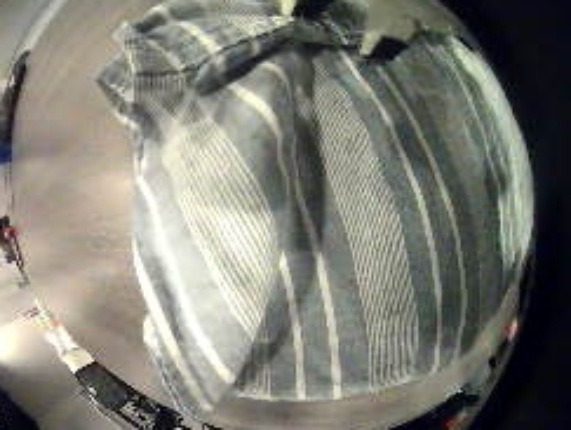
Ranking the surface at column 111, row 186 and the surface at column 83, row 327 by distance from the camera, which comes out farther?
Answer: The surface at column 83, row 327
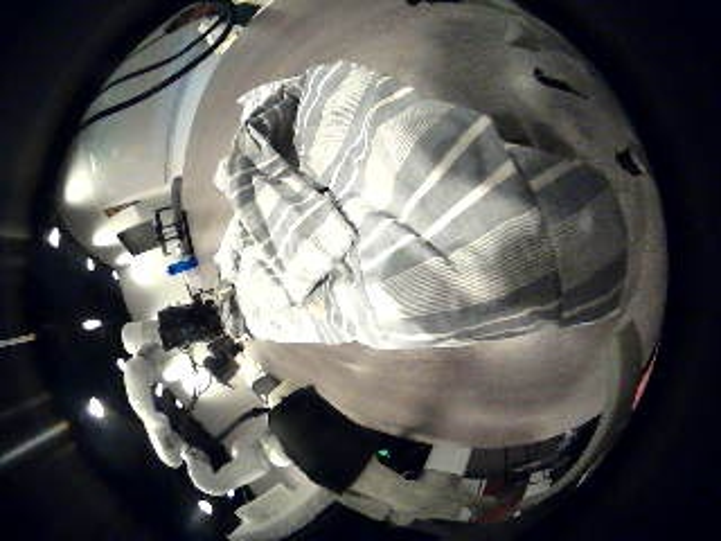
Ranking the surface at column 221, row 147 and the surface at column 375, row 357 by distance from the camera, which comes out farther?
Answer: The surface at column 221, row 147
